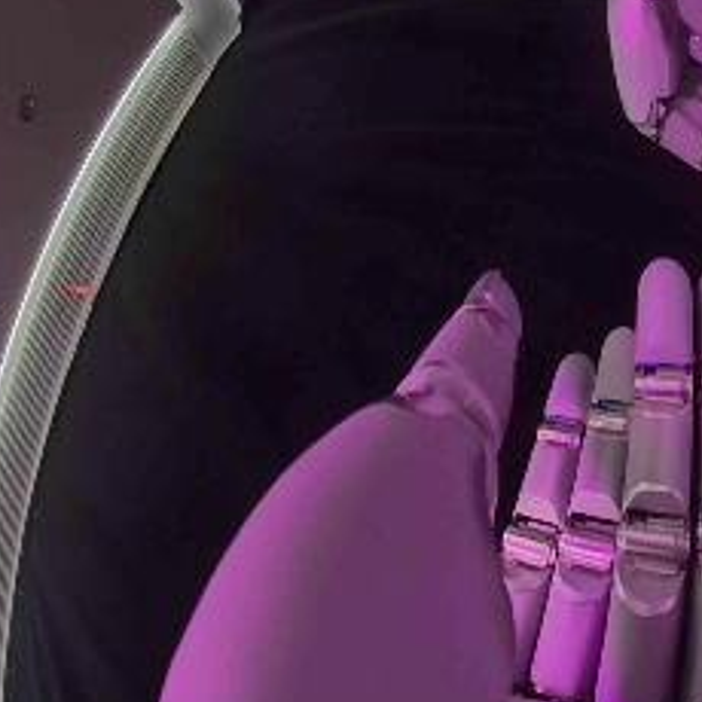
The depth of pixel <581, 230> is 566 mm.
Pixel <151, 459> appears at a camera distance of 833 mm.
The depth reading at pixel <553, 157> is 634 mm.
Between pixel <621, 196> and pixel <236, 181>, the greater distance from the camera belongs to pixel <236, 181>.
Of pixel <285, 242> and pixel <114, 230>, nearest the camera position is pixel <285, 242>.
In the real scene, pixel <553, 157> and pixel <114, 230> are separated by 1258 mm, point to point.
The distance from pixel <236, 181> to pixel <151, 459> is 557 mm.
